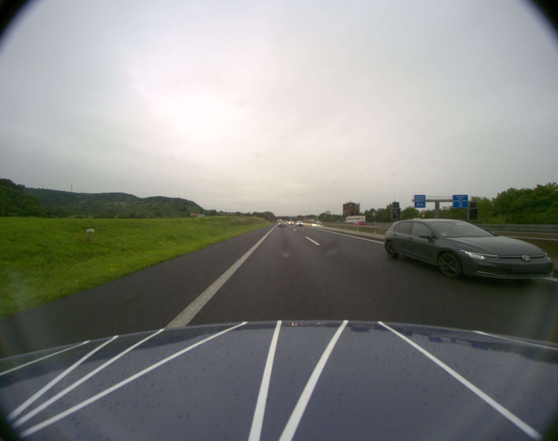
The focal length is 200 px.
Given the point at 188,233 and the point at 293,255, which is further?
the point at 188,233

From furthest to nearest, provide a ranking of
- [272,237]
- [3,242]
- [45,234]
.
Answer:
[272,237], [45,234], [3,242]

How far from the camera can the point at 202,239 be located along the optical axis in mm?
19135

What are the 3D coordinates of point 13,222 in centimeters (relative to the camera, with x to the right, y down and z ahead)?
(-1669, -2, 1227)

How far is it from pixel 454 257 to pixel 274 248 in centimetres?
836

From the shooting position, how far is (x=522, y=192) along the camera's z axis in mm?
51893

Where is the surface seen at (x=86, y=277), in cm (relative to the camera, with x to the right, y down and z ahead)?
(-638, 181, 646)

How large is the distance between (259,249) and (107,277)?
700 cm

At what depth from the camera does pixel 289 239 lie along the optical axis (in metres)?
17.2

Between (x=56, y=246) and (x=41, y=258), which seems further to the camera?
(x=56, y=246)

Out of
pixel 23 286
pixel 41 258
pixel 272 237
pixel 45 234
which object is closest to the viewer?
pixel 23 286

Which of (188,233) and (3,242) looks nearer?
(3,242)

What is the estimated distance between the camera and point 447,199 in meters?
52.6

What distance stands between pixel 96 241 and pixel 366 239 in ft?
57.5

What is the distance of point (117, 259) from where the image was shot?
9.60 m

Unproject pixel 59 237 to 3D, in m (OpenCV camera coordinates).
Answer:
(-11.69, 0.77, 10.39)

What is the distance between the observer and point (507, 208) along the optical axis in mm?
56803

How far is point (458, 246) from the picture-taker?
5340 mm

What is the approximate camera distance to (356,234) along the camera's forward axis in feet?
61.2

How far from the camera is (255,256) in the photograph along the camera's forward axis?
30.4 feet

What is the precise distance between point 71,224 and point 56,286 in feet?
34.8

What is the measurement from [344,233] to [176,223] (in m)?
22.0

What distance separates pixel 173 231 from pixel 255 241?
996cm
